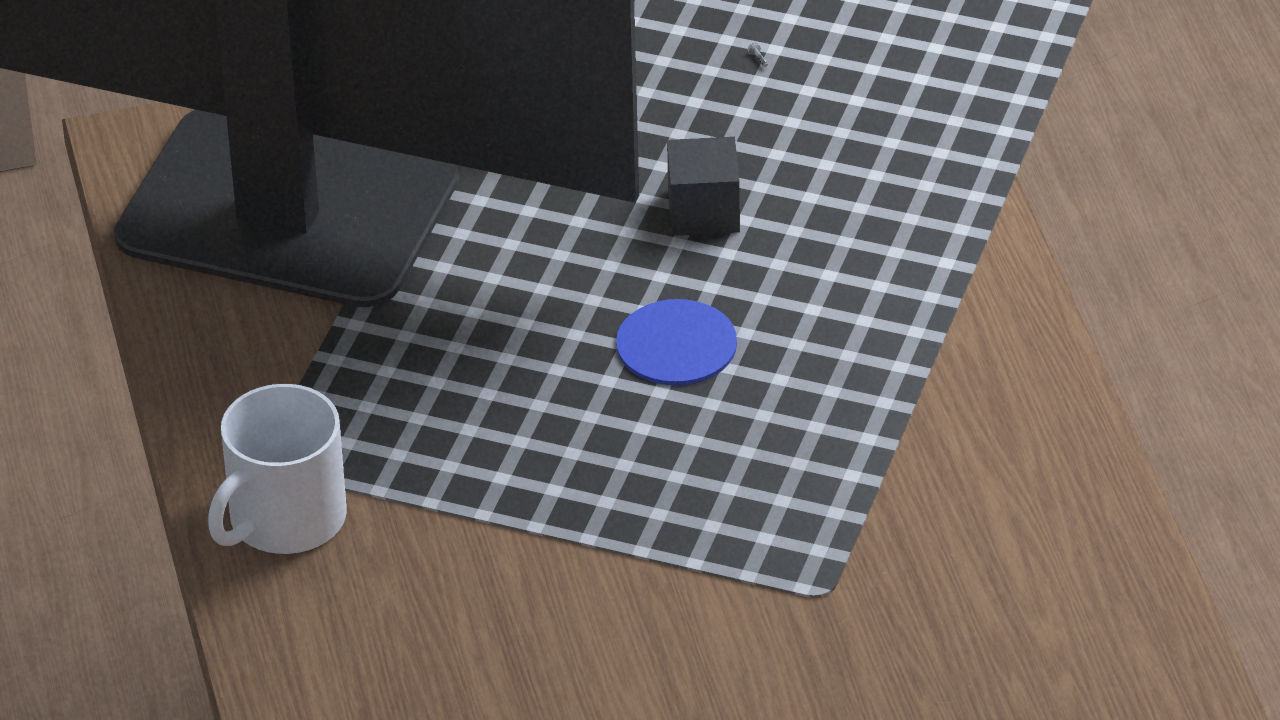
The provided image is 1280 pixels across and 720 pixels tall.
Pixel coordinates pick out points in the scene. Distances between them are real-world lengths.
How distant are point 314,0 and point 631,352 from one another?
1.096 feet

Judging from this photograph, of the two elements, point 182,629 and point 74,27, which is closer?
point 74,27

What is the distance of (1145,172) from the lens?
484.3 cm

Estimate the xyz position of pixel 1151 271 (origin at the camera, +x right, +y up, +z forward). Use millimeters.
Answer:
(468, 81, 4742)

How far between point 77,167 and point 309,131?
217 mm

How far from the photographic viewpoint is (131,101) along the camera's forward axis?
4946 mm

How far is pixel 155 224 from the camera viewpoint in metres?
3.769

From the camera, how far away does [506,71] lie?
362.3cm

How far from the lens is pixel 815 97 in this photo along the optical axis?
3.874m

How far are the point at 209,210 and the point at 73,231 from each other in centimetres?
105.4

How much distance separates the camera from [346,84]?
12.082 ft

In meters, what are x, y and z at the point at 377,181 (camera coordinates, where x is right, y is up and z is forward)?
(-0.193, 0.131, 3.799)

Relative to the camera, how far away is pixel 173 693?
437.9cm

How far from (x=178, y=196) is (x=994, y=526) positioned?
673 millimetres

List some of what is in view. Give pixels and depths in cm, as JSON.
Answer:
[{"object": "monitor", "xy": [341, 120], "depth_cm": 370.8}, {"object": "mug", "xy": [280, 471], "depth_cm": 348.0}]

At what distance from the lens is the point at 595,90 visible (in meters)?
3.607

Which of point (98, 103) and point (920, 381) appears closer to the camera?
point (920, 381)
